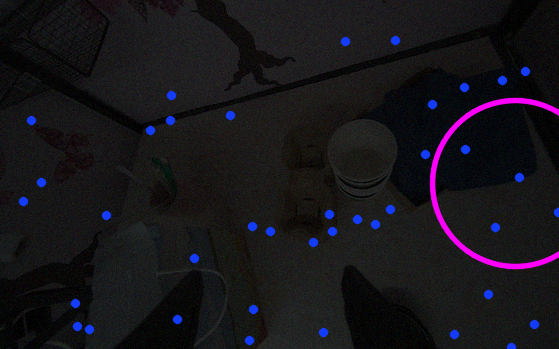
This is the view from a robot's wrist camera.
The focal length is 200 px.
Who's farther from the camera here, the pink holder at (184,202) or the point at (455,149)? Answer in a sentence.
My answer is the pink holder at (184,202).
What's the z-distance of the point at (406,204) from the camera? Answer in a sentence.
The point at (406,204) sits about 368 mm away.
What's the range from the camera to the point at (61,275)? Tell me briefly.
Maybe 595 mm.
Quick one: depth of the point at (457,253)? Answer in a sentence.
The camera is 346 mm from the point at (457,253).
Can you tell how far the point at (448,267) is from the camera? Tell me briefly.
Roughly 345 mm.
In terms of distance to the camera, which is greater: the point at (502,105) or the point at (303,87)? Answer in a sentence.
My answer is the point at (303,87).
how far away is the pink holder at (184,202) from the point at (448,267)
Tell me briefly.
About 562 mm.
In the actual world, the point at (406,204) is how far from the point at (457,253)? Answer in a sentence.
My estimate is 111 mm.
